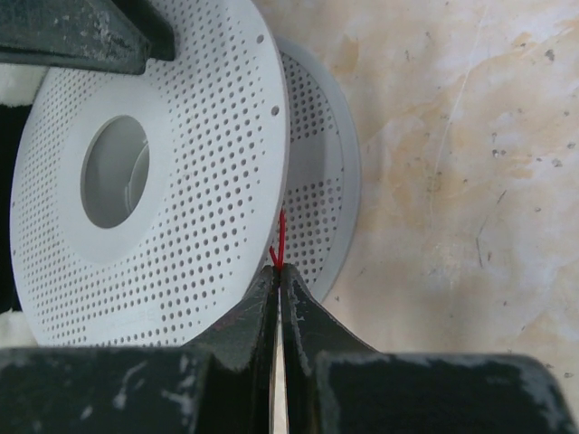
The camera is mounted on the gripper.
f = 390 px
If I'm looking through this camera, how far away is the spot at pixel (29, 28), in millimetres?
~119 millimetres

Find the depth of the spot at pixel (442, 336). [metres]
~0.158 metres

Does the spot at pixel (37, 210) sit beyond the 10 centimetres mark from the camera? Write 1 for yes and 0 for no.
1

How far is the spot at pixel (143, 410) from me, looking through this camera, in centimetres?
~3.0 centimetres

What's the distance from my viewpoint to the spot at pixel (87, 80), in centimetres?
~20.4 centimetres

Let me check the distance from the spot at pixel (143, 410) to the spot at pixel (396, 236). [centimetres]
~15.5 centimetres

